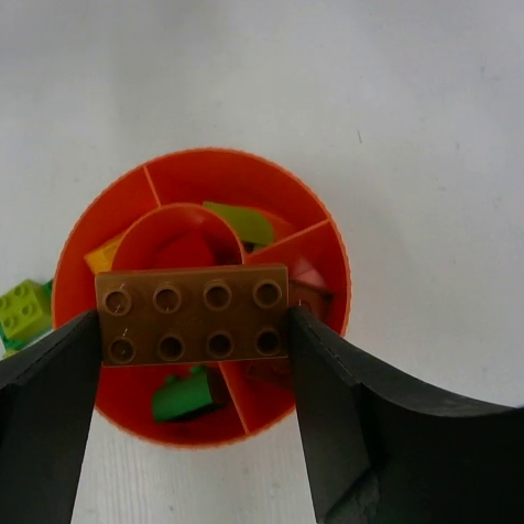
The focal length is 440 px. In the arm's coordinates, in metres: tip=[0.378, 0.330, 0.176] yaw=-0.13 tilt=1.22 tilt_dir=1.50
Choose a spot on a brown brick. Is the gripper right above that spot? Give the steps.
Brown brick: at (187, 292)
Where the gripper would land: (196, 319)
Error right in the image ≈ 0.000 m
Error up in the image ≈ 0.006 m
Image right, in the arm's axes = (cos(yaw), sin(yaw)) = (cos(-0.13), sin(-0.13)) = (0.992, -0.130)
Image up, in the arm's axes = (-sin(yaw), cos(yaw)) = (0.130, 0.992)
Move = error right × image right + error up × image up = 0.000 × (0.992, -0.130) + 0.006 × (0.130, 0.992) = (0.001, 0.006) m
Goal = tip + move = (0.378, 0.330) + (0.001, 0.006) = (0.379, 0.336) m
Distance to move = √(0.001² + 0.006²) = 0.006 m
Lined up (within 0.02 m)? 0.006 < 0.02, so yes
